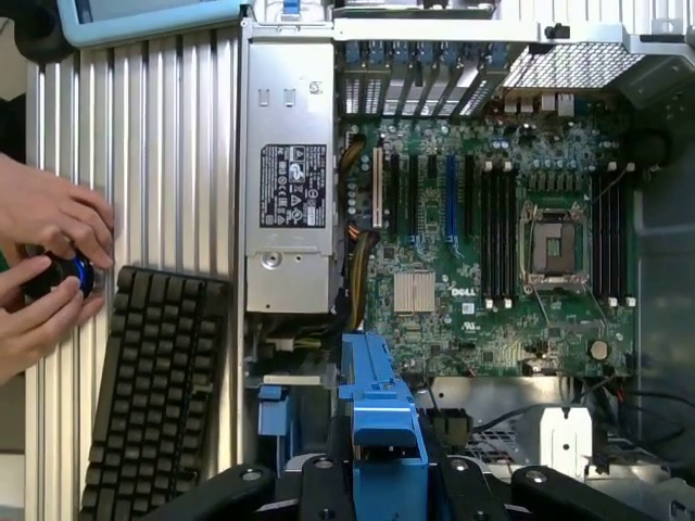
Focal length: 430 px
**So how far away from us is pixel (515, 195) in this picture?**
about 47.2 cm

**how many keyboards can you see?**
just one

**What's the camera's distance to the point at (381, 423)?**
about 10.4 cm

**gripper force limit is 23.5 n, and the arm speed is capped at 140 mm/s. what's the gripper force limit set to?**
23.5 n

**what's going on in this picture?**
an opened-up computer with a green dell motherboard sits on a ridged metal surface, next to a black keyboard and a pair of hands holding a small dark object, with a blue and black gripper at the bottom.

